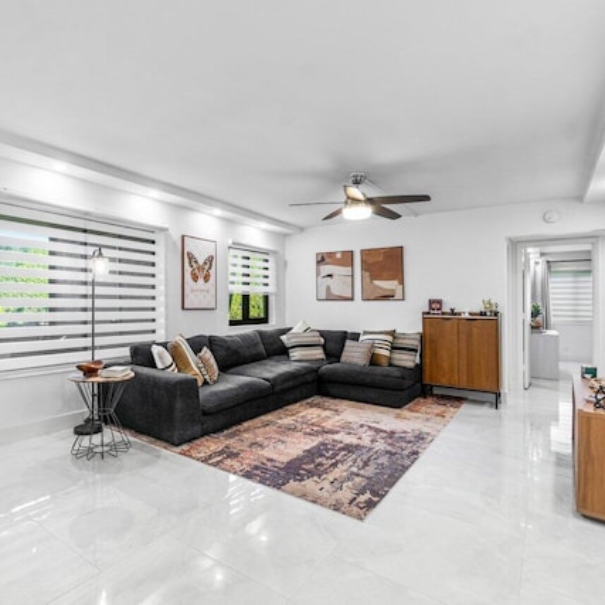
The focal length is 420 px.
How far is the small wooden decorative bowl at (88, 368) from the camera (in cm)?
336.3
